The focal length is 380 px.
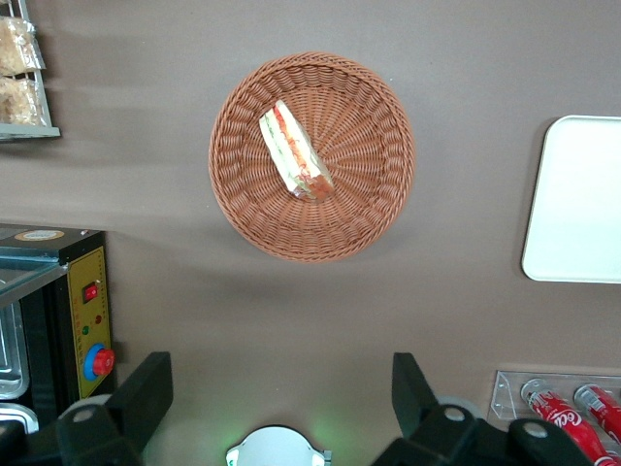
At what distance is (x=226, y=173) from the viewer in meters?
0.558

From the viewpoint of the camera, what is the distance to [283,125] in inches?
20.10

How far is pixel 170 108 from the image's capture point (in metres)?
0.572

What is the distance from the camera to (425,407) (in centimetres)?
11.2

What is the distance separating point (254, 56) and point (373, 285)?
1.335 feet

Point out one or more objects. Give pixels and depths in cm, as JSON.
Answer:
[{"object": "basket", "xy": [232, 195], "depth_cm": 56.7}, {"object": "sandwich", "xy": [295, 150], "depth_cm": 48.5}, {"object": "tray", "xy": [582, 203], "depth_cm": 60.3}]

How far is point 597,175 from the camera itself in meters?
0.592

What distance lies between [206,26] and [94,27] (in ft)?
0.535

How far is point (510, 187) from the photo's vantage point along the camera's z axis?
0.600m

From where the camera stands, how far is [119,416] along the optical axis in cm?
11.2

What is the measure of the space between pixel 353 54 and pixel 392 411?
620 mm

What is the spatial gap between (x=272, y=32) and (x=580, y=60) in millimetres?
457

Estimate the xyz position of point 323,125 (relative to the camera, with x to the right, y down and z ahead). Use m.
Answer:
(0.016, -0.167, 0.561)

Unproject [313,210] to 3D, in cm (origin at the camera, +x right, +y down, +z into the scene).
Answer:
(0.1, -4.4, 59.7)

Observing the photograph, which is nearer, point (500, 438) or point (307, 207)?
point (500, 438)

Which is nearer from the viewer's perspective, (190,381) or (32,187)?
(32,187)

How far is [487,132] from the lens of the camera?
579 mm

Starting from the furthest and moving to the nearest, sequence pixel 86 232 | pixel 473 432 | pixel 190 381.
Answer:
pixel 190 381 → pixel 86 232 → pixel 473 432
